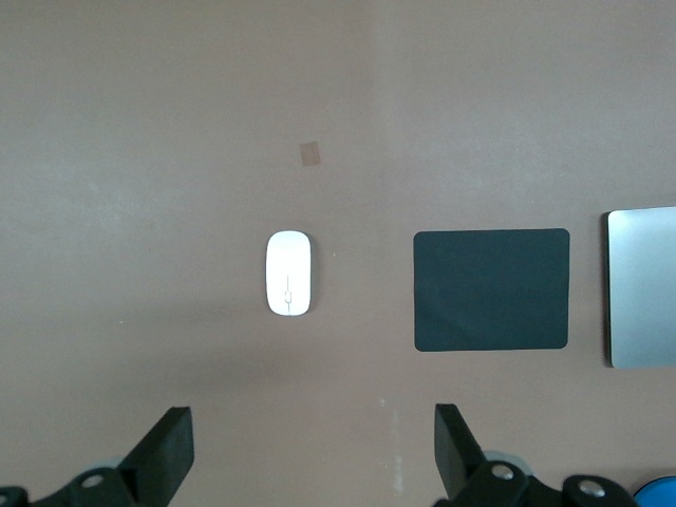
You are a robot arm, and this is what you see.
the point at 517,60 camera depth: 52.0 centimetres
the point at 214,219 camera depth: 54.7 centimetres
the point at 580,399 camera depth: 55.3 centimetres
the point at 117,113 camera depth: 53.9 centimetres
